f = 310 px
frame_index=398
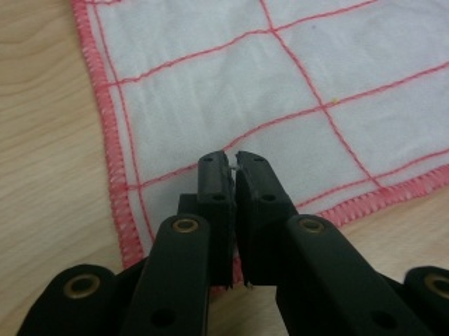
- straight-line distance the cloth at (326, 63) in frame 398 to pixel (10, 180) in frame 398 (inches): 5.6
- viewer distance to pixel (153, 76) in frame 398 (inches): 5.3
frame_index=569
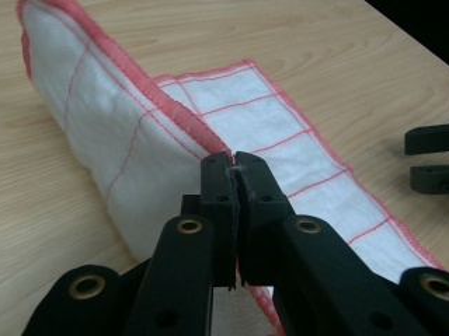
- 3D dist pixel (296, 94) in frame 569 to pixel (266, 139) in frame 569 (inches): 3.0
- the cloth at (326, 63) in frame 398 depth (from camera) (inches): 5.6
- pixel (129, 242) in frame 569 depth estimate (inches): 6.4
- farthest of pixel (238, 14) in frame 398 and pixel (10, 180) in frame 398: pixel (238, 14) in frame 398
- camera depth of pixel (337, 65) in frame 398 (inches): 5.6
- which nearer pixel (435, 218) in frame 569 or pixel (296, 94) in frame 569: pixel (435, 218) in frame 569
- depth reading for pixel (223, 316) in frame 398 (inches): 3.8
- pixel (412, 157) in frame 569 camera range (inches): 11.7
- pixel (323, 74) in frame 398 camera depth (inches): 5.5
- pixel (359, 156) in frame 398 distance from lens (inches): 4.9
